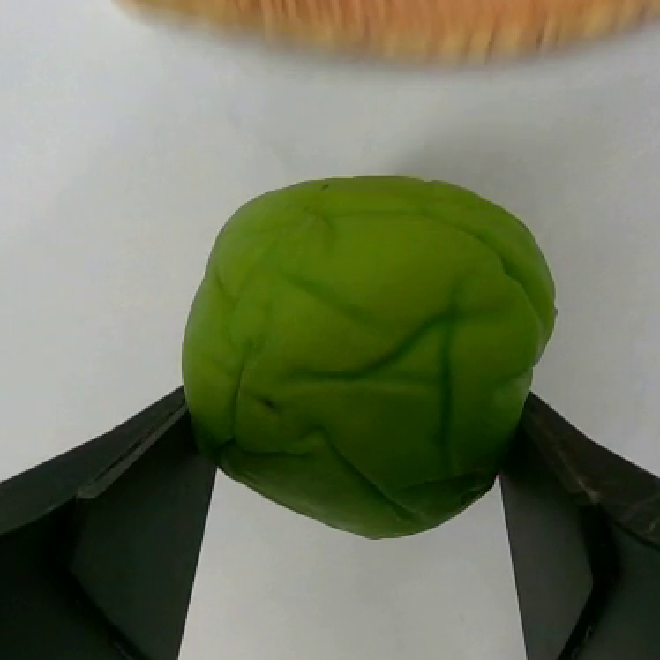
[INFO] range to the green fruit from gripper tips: 4.8 cm.
